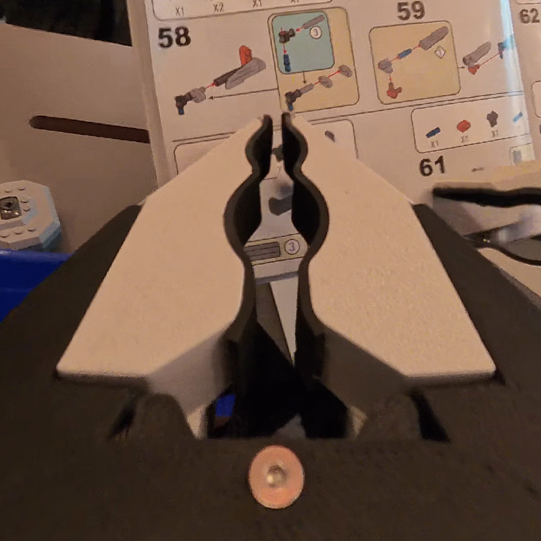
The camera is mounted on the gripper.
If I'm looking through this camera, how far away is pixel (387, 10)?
About 6.2 inches.

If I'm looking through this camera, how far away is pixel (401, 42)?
About 6.4 inches.

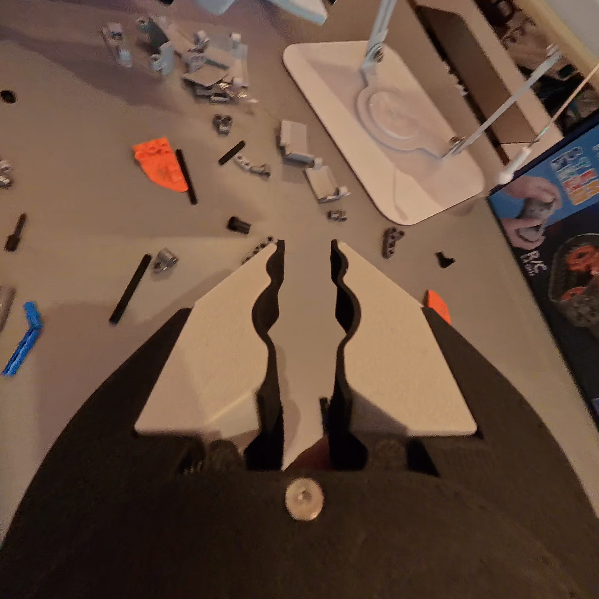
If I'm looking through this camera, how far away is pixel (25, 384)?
About 6.9 inches.

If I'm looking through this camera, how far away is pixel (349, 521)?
About 2.0 inches.

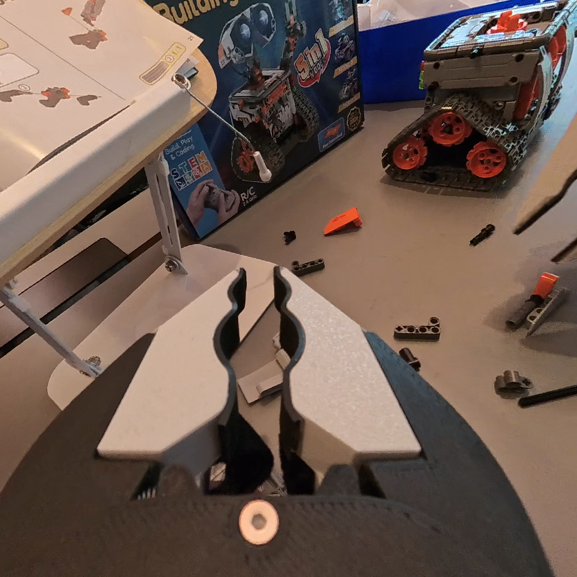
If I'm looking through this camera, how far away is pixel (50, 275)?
About 17.0 inches.

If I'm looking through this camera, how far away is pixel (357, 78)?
About 18.3 inches.

